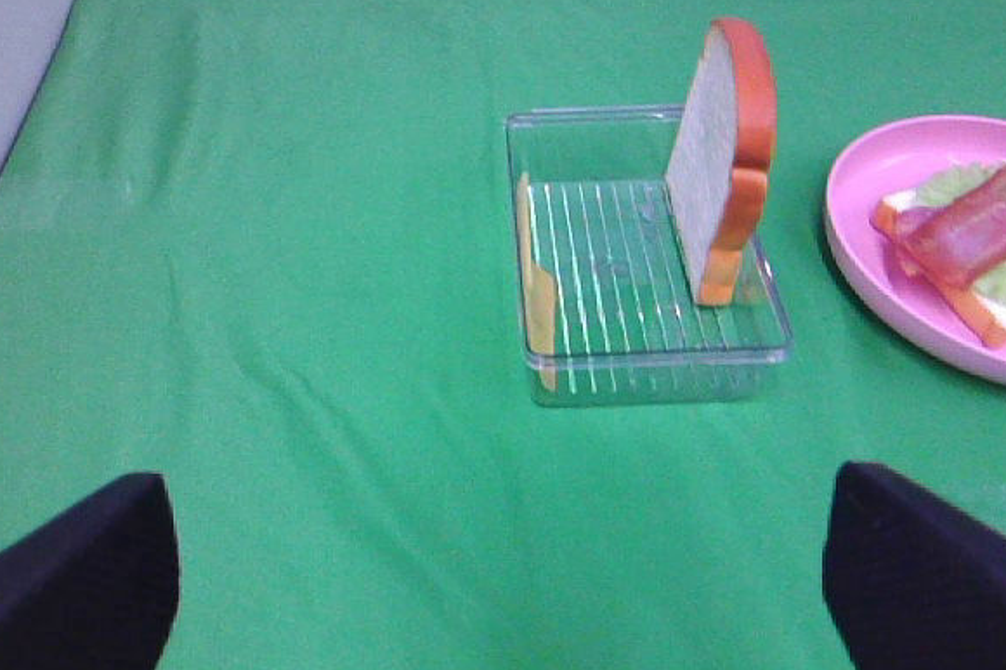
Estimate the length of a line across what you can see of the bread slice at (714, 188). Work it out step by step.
Physical size ≈ 15.2 cm
Opposite edges: (695, 299), (745, 21)
Size in pixels = √((745 − 695)² + (299 − 21)²) = 282 px
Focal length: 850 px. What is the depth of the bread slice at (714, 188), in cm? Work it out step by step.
Distance from the camera = focal length × physical size / size in pixels = 850 × 15.2 / 282 = 45.8 cm
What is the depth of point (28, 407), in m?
0.446
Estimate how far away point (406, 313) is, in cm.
49.0
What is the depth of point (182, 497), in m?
0.416
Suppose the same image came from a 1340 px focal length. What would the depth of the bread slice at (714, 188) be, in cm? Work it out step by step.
Distance from the camera = focal length × physical size / size in pixels = 1340 × 15.2 / 282 = 72.2 cm
